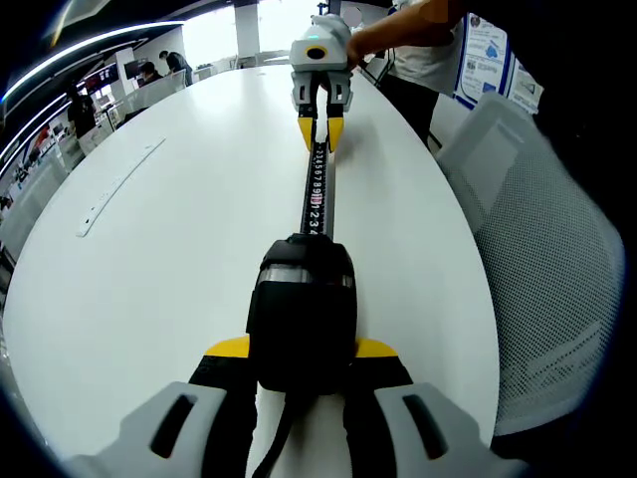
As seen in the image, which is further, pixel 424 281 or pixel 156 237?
pixel 156 237

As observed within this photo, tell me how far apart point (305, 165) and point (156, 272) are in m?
0.227

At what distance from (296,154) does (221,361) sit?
0.928 ft

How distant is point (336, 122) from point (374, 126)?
18.8 cm

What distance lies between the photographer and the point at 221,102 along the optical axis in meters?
0.525

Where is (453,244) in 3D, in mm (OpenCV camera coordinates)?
(166, 6, 201)

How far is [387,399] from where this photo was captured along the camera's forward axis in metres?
0.052

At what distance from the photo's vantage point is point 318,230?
19.9 centimetres

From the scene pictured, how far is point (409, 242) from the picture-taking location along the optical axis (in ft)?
0.658

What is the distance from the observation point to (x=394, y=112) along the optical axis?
478mm

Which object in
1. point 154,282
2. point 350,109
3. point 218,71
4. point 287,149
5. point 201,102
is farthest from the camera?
point 218,71

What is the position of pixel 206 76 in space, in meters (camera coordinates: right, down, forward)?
(-2.224, -3.495, 3.037)

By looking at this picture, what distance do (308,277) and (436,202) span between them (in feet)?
0.802

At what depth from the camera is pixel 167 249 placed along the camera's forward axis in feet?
0.611

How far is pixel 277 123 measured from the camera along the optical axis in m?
0.372

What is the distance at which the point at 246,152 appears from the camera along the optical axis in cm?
29.8

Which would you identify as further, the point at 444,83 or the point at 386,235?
the point at 444,83

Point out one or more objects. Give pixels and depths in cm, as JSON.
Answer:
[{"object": "black tape measure case", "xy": [302, 308], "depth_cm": 7.6}]
